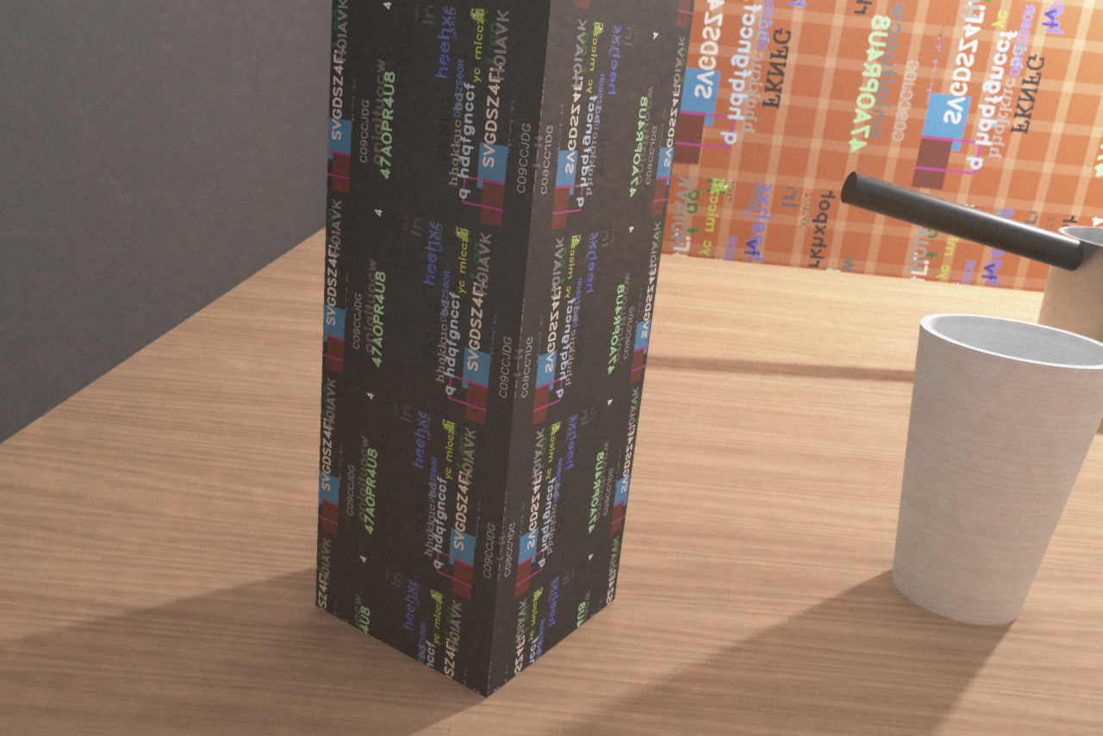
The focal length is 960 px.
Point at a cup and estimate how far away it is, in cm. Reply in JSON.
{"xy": [990, 459], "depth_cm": 32.1}
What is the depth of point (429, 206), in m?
0.252
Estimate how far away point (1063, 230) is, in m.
0.708
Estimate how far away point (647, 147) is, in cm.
27.4
